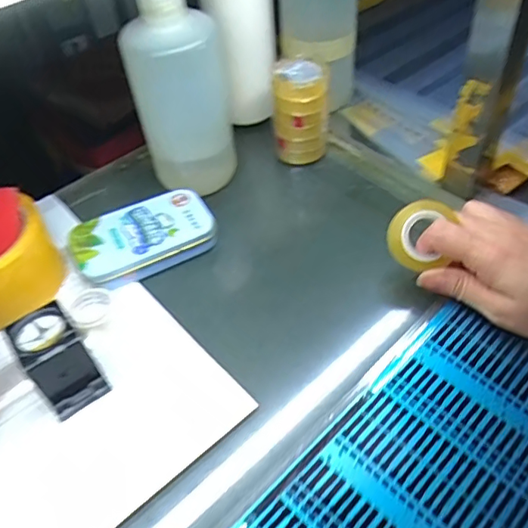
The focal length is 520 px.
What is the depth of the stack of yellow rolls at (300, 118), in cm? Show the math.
Opposite edges: (300, 58), (300, 165)
Real size ~ 9.6 cm
Size in the image = 165 - 58 = 107 px
Depth = focal length * real size / size in the image = 520 * 9.6 / 107 = 46.7 cm
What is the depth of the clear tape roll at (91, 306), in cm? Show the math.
Opposite edges: (89, 288), (89, 329)
Real size ~ 3.0 cm
Size in the image = 329 - 288 = 41 px
Depth = focal length * real size / size in the image = 520 * 3.0 / 41 = 38.0 cm
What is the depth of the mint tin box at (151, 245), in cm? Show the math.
Opposite edges: (74, 265), (213, 215)
Real size ~ 11.8 cm
Size in the image = sqrt((213 - 74)**2 + (265 - 215)**2) = 148 px
Depth = focal length * real size / size in the image = 520 * 11.8 / 148 = 41.5 cm
